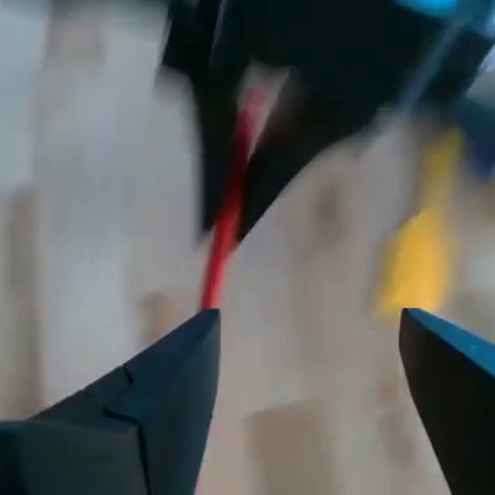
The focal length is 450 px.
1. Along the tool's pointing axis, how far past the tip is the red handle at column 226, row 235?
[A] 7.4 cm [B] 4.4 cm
[A] 7.4 cm
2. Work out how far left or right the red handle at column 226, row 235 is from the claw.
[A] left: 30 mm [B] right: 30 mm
[A] left: 30 mm
